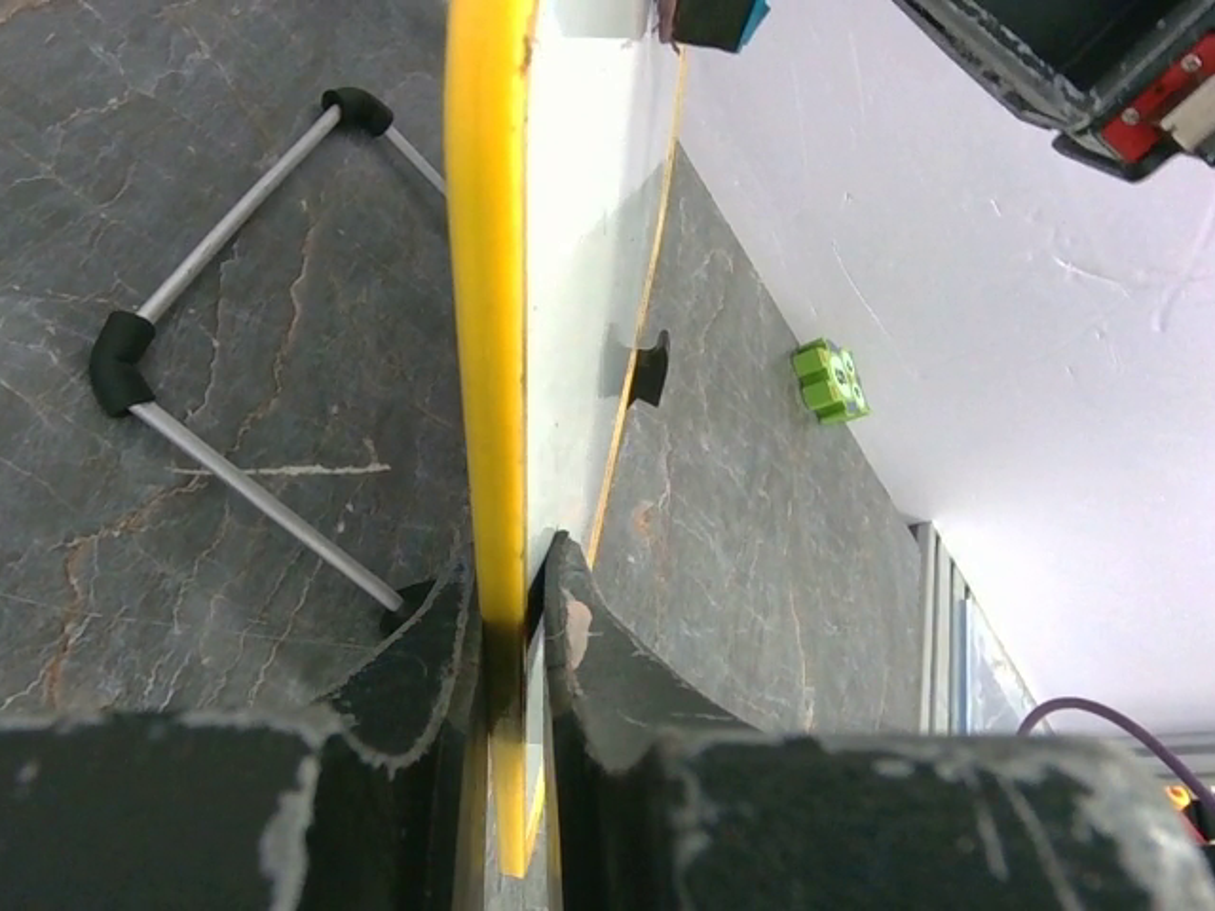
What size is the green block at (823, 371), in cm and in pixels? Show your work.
Physical span ~ 5.9 cm
Endpoints: (813, 340), (842, 424)
Apparent span = sqrt((842 - 813)**2 + (424 - 340)**2) = 89 px
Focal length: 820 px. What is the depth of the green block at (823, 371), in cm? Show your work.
Distance from the camera = focal length * physical span / apparent span = 820 * 5.9 / 89 = 54.4 cm
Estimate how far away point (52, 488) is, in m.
0.18
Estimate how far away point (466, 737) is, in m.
0.07
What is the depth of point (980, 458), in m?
0.60
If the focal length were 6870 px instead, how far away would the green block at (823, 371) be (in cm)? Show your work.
Distance from the camera = focal length * physical span / apparent span = 6870 * 5.9 / 89 = 455.4 cm
